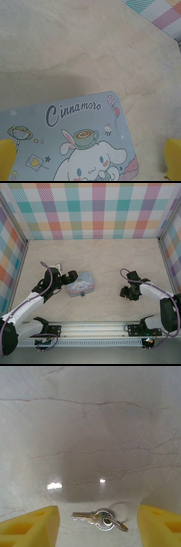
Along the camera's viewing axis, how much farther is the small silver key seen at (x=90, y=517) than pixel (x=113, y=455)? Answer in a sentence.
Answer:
It's 2.0 cm farther away.
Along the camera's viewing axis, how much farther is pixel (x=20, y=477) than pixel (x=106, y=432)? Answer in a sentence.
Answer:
It's 2.5 cm farther away.
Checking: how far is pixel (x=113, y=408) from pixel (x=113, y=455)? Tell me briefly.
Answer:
Around 2.6 cm.
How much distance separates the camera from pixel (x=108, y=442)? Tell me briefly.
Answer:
Estimated at 8.2 cm.
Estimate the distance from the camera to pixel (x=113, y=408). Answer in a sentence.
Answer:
I'd say 7.5 cm.
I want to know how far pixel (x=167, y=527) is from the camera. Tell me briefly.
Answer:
Roughly 6.4 cm.
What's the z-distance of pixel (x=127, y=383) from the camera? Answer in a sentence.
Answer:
That's 6.9 cm.
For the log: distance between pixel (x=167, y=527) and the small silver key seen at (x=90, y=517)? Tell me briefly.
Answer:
5.4 cm or so.
